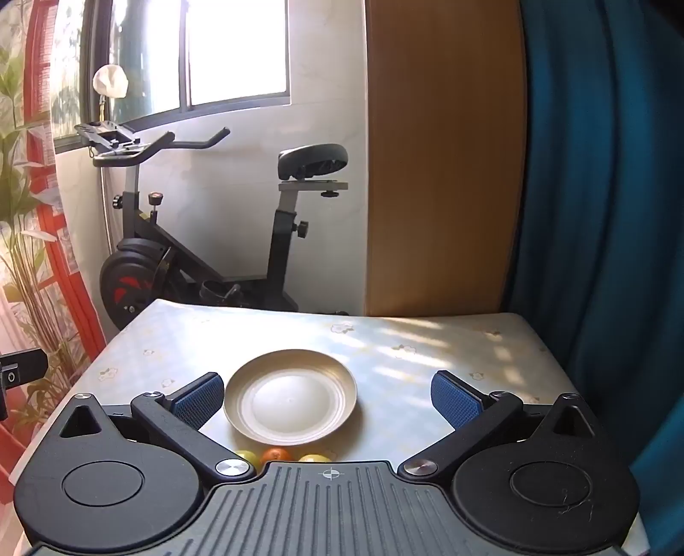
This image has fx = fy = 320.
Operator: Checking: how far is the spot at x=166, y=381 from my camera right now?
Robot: About 512 mm.
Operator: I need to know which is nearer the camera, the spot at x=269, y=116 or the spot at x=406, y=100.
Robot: the spot at x=406, y=100
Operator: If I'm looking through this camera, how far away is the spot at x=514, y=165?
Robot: It's 530 mm away.
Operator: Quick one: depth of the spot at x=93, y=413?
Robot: The camera is 67 mm from the spot at x=93, y=413.
